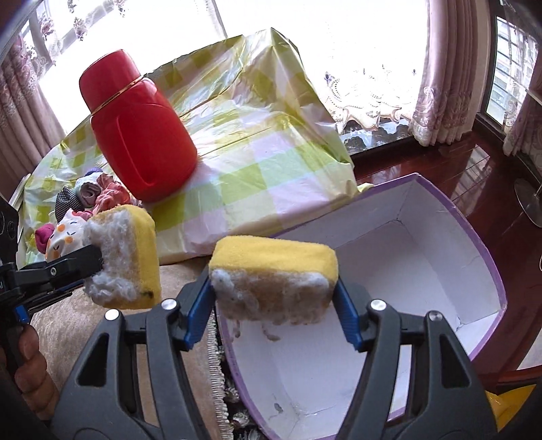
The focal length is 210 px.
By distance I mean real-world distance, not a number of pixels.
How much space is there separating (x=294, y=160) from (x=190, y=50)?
70.9cm

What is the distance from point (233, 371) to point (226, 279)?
13.7 centimetres

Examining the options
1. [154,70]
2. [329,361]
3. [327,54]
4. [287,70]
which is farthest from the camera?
[327,54]

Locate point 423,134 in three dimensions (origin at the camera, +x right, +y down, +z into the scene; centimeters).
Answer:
(83.6, -42.3, 88.3)

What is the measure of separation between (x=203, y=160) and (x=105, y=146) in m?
0.163

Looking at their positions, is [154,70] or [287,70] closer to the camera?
[287,70]

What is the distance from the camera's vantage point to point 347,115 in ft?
3.098

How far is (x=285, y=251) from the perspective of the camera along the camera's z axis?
103 millimetres

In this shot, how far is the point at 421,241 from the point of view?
11.14 inches

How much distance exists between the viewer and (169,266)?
214 mm

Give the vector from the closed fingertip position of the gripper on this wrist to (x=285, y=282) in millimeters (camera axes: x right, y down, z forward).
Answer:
(4, -4, -39)

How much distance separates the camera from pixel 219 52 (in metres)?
0.492

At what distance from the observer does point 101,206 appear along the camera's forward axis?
238 millimetres

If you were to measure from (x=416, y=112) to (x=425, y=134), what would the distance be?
134 mm

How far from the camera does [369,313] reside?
0.070m

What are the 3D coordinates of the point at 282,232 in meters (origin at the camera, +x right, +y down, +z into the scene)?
(0.010, 0.025, 0.238)

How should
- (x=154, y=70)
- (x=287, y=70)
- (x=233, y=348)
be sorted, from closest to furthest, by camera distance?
(x=233, y=348), (x=287, y=70), (x=154, y=70)

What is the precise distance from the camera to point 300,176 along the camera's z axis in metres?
0.246

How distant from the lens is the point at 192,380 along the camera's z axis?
11.8 centimetres

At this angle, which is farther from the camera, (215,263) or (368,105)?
(368,105)

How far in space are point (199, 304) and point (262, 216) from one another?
0.150 meters

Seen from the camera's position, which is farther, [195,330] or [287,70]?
[287,70]

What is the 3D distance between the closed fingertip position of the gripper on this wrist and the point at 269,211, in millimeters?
102

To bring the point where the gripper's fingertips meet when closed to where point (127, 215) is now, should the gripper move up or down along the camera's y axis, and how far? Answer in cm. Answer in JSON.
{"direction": "up", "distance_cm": 3.4}

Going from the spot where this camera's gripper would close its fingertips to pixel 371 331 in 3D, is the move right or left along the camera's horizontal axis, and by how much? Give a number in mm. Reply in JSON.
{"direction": "right", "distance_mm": 36}

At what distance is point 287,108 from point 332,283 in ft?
1.036

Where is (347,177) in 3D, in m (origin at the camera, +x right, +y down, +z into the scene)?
(0.085, -0.038, 0.228)
